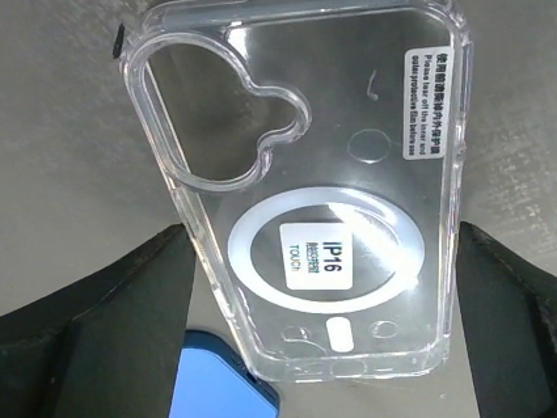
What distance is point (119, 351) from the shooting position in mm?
98

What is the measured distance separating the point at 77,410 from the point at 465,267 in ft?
0.310

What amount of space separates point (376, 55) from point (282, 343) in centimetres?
10.9

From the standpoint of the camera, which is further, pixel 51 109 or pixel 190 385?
pixel 190 385

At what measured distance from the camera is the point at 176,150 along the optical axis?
120mm

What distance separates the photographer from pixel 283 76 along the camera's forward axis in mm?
104

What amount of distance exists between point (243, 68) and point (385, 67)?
29mm

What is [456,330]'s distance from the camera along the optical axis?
190 millimetres

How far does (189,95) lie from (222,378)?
0.454ft

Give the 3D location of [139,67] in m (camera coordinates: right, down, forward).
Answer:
(-0.029, -0.029, 0.106)

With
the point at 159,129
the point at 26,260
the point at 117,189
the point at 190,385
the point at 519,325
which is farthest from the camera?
the point at 190,385

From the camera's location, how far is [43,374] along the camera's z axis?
0.073 metres

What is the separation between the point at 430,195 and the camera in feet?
0.404

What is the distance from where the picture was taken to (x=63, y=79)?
12.4 cm

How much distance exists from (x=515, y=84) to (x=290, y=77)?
5.5 centimetres

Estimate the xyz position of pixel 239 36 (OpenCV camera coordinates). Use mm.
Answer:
(-8, -34, 99)

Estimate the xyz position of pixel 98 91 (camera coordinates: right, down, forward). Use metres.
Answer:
(-0.043, -0.029, 0.126)

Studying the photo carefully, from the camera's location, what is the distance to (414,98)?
10.4cm

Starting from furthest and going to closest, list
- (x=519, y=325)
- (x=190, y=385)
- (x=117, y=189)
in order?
(x=190, y=385) > (x=117, y=189) > (x=519, y=325)

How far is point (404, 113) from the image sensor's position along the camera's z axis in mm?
106

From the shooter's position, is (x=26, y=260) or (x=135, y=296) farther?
(x=26, y=260)

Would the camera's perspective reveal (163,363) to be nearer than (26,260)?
Yes

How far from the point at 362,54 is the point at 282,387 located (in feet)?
0.559
